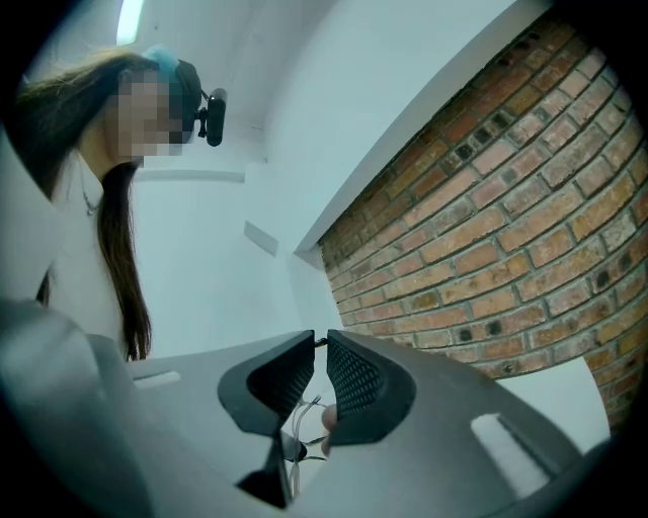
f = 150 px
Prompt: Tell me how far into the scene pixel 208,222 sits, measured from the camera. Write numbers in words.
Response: Sixty-eight centimetres.

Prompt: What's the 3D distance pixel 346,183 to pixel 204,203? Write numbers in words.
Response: Eighty centimetres.

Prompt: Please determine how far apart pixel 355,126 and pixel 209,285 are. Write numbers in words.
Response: Eighty-two centimetres.

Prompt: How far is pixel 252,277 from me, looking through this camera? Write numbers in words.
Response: Sixty-seven centimetres.

